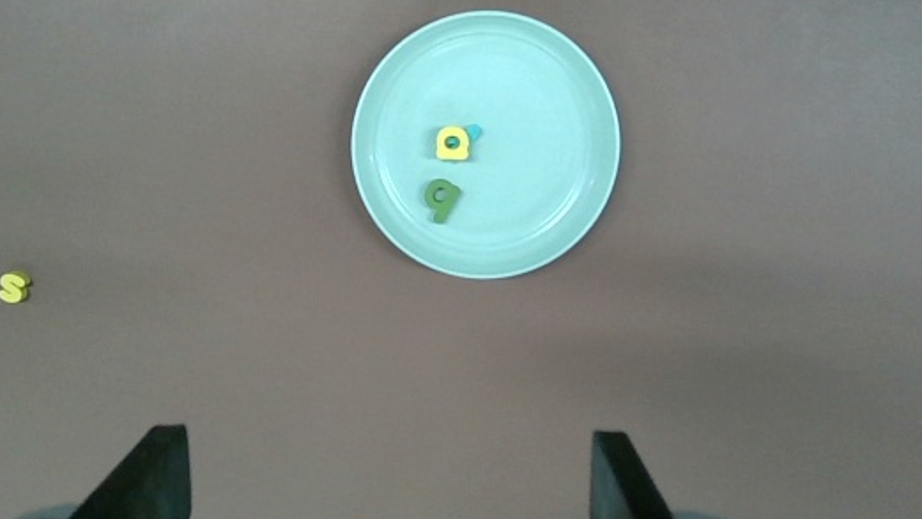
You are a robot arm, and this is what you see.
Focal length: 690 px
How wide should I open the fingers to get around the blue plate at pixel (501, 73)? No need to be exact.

8 in

